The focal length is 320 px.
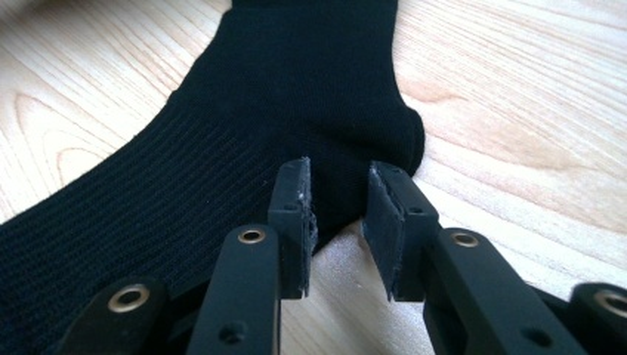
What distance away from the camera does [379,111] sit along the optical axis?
4.41 inches

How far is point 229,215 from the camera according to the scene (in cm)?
9.8

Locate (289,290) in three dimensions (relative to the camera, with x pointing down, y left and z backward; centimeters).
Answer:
(2.7, 0.6, -7.6)

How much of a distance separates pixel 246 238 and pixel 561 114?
0.137 meters

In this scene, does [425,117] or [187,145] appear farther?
[425,117]

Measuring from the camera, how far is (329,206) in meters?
0.097

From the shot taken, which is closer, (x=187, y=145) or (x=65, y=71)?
(x=187, y=145)

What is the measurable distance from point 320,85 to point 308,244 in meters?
0.071

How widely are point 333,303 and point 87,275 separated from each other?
71mm

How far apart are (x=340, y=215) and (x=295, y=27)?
0.103 metres

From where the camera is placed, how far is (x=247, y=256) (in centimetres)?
6.3

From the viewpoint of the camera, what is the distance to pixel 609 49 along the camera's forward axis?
0.485ft

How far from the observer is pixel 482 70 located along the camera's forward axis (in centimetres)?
14.4

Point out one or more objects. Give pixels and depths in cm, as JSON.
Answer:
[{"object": "sock", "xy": [296, 96], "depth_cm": 12.2}]

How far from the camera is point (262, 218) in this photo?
0.097 metres

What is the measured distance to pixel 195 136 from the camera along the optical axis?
0.113 meters

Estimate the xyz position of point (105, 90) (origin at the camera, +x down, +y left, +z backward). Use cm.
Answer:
(-4.0, 9.5, -14.7)

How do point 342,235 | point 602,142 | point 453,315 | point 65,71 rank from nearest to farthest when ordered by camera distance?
1. point 453,315
2. point 342,235
3. point 602,142
4. point 65,71
